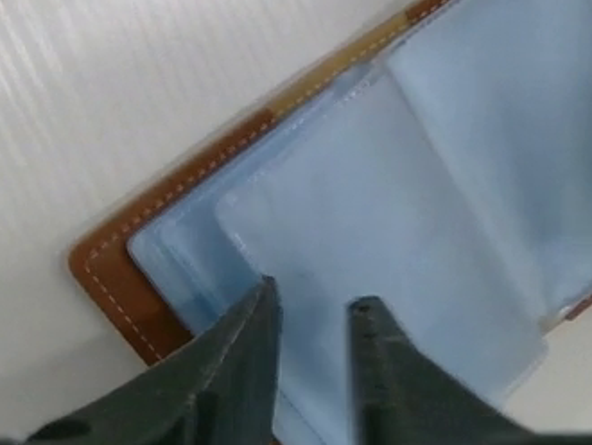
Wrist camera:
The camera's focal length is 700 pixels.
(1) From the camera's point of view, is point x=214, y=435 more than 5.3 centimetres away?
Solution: Yes.
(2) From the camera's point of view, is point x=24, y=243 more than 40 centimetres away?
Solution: No.
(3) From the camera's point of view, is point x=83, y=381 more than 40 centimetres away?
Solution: No.
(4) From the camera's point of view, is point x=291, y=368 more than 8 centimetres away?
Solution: Yes.
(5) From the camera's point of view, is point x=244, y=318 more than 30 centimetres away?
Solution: No.
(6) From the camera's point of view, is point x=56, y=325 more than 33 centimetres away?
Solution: No.
